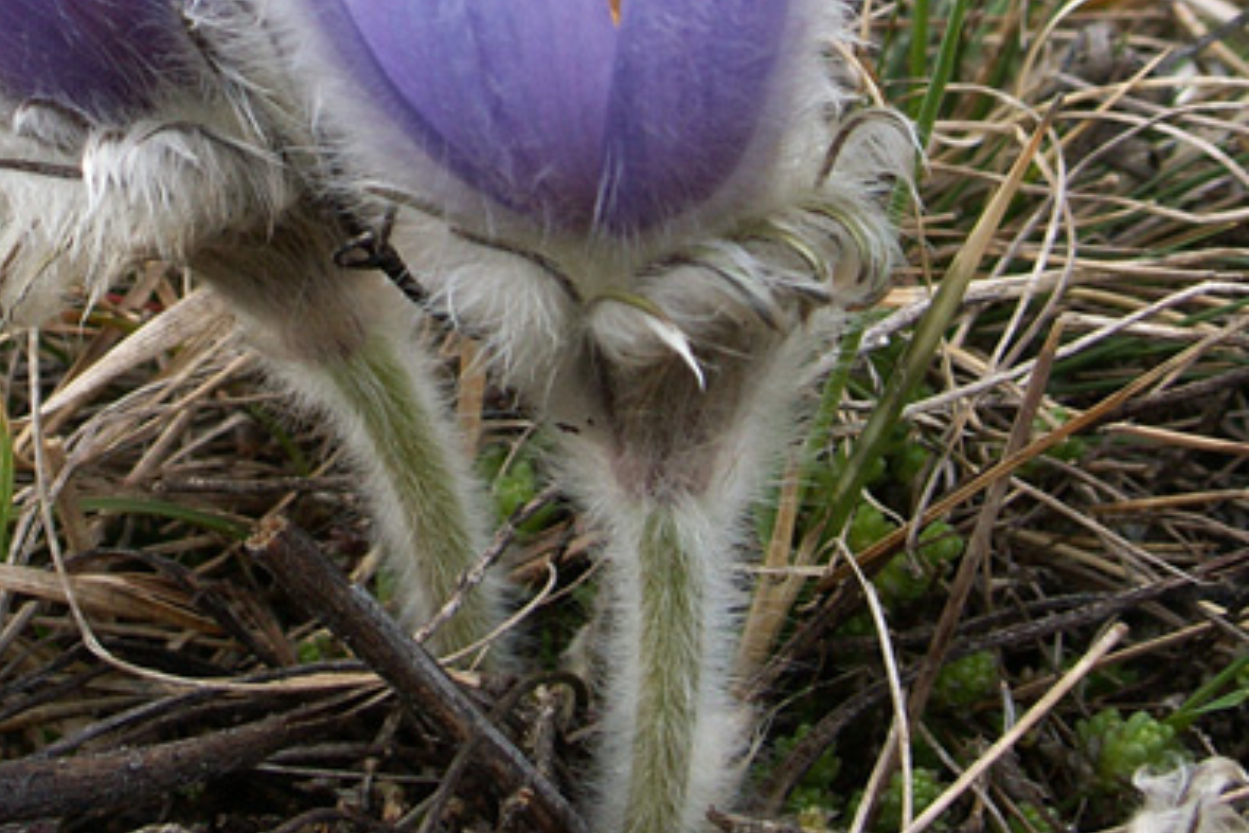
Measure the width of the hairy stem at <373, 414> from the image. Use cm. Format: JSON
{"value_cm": 1.0}
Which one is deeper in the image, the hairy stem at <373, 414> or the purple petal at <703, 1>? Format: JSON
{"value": "hairy stem"}
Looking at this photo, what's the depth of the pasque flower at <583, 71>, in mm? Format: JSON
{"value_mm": 199}
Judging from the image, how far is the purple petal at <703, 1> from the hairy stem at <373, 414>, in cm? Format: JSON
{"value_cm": 6.0}
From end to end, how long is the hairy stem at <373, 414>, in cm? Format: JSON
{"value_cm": 3.7}
